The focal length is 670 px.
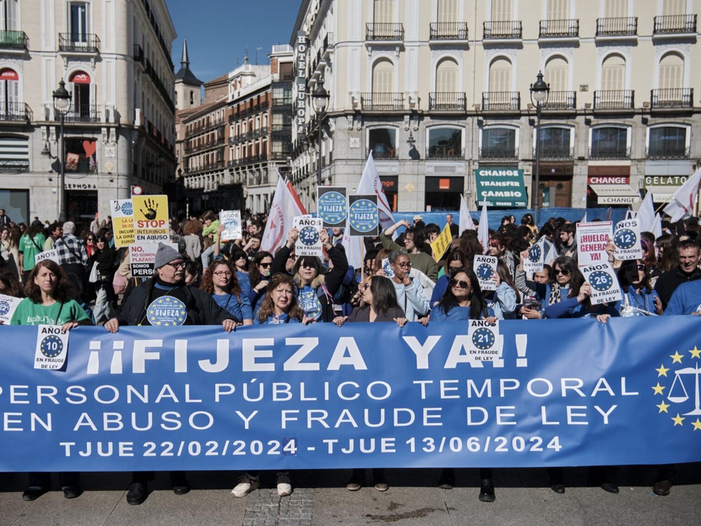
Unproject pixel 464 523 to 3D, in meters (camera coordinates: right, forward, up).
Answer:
(0.78, 4.64, -1.79)

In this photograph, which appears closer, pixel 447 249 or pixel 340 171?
pixel 447 249

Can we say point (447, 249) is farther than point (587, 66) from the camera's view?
No

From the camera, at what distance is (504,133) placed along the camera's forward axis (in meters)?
35.2

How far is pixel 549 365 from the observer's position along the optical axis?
5089mm

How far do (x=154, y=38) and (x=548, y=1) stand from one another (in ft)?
89.9

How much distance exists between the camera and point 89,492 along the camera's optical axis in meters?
5.01

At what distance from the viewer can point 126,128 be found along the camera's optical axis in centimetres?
3544

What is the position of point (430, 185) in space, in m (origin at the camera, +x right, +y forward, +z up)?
(4.13, 35.15, 4.05)

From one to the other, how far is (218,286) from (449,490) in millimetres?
2571

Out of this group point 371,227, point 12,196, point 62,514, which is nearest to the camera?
point 62,514

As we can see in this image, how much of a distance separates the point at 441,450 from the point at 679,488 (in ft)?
6.28

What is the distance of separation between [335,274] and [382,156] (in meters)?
27.7

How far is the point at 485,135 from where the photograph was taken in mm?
35198

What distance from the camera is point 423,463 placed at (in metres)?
5.01

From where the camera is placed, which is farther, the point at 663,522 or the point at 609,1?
the point at 609,1

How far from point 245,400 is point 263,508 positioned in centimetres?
78

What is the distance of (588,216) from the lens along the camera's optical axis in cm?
2132

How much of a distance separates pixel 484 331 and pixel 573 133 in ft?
108

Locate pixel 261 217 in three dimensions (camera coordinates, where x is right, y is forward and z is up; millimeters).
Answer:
(-3217, 23992, 1642)

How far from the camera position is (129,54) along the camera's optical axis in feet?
117

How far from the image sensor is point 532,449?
5054mm

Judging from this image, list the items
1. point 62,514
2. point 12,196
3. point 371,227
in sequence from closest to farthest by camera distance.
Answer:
point 62,514, point 371,227, point 12,196
